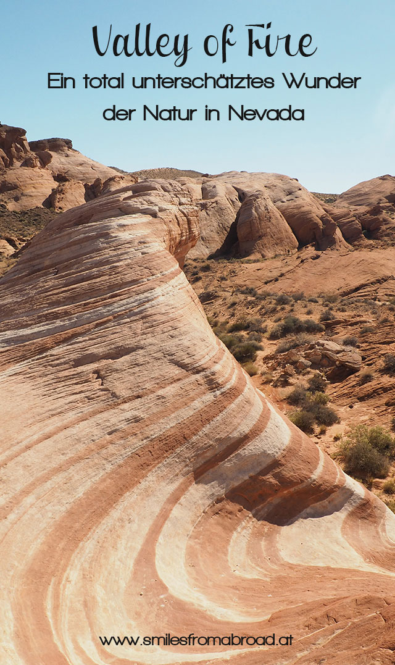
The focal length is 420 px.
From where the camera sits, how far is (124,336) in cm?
546

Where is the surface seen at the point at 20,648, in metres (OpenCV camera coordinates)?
(-1.22, 2.18, 2.90)

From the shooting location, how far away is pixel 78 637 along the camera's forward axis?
127 inches

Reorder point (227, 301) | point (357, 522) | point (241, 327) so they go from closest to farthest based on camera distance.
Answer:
point (357, 522), point (241, 327), point (227, 301)

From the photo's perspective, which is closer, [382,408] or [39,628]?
[39,628]

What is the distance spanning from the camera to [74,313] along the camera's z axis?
5605 mm

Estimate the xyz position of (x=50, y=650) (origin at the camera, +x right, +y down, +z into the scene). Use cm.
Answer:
(-104, 225, 297)

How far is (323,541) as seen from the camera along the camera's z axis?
504 centimetres

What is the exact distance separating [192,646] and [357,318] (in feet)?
58.1

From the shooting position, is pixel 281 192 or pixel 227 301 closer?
pixel 227 301

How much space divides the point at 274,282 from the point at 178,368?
23.7m

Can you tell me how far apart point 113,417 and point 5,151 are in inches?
2294

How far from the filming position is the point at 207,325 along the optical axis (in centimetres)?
678

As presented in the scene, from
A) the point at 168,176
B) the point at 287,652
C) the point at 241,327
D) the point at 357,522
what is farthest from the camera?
the point at 168,176

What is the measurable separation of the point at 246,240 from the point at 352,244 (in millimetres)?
8966

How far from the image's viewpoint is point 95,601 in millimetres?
3557

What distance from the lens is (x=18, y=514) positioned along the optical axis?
3785 millimetres

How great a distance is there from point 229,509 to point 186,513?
62cm

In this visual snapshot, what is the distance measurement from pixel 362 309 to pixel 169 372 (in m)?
17.8

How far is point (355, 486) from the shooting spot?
5750 mm

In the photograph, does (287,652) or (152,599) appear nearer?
(287,652)

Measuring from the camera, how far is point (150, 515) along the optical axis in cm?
438

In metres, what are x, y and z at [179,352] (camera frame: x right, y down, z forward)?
(-0.24, 0.27, 5.57)
